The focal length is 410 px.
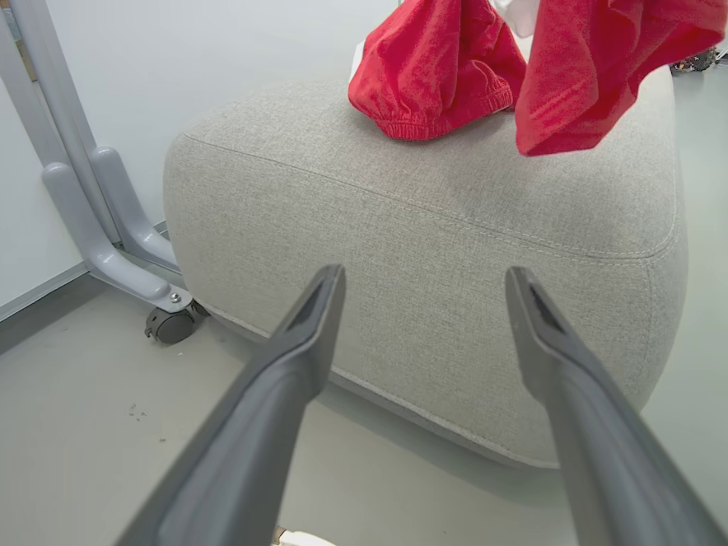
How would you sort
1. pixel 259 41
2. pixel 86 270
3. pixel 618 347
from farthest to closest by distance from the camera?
pixel 259 41 → pixel 86 270 → pixel 618 347

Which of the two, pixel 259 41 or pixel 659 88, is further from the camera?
pixel 259 41

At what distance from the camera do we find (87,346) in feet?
2.086

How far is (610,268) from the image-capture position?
0.883 ft

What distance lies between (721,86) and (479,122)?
108.50 inches

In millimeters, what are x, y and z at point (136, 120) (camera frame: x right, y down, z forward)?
(-359, -243, 667)

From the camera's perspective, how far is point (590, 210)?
28.8 cm

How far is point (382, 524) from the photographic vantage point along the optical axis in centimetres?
44.0

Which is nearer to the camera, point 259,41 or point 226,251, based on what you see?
point 226,251

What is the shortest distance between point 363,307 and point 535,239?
6.29 inches

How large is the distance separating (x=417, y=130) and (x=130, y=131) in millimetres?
533

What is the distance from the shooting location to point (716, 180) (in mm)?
1085

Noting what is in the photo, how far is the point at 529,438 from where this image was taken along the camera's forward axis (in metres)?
0.348

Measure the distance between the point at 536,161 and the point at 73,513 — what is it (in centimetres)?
59.0

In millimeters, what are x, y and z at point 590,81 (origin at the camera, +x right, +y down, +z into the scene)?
(124, -105, 203)

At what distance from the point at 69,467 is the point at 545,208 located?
58.4 cm

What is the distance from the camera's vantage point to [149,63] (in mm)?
651

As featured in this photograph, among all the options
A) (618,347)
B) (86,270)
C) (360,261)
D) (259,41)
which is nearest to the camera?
(618,347)

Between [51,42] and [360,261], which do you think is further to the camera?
[51,42]

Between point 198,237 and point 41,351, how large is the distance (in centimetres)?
36.5

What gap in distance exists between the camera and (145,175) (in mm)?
712

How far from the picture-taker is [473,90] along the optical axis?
337 millimetres

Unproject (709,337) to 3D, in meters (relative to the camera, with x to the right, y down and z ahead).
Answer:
(0.592, 0.113, 0.623)
